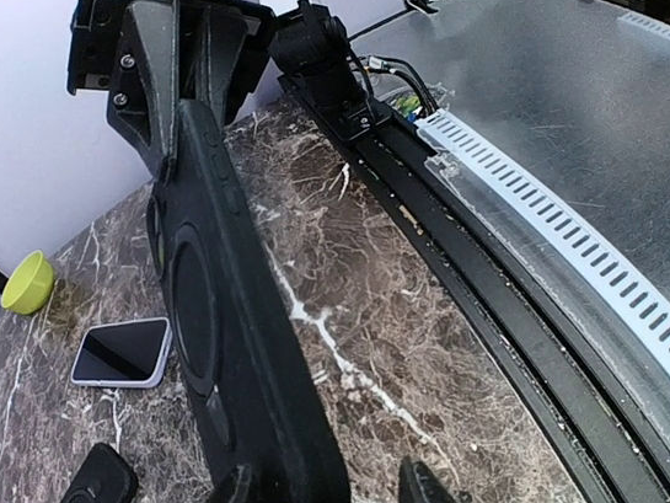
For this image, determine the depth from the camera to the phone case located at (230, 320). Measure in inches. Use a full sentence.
Looking through the camera, the phone case located at (230, 320) is about 3.8 in away.
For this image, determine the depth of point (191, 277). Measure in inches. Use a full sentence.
Looking through the camera, point (191, 277) is about 4.8 in away.
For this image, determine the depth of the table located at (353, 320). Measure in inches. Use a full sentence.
Looking through the camera, the table located at (353, 320) is about 13.0 in away.
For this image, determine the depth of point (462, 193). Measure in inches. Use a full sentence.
Looking through the camera, point (462, 193) is about 14.3 in away.
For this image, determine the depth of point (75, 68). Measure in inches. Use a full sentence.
Looking through the camera, point (75, 68) is about 6.4 in away.
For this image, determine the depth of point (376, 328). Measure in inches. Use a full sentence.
Looking through the camera, point (376, 328) is about 12.5 in away.
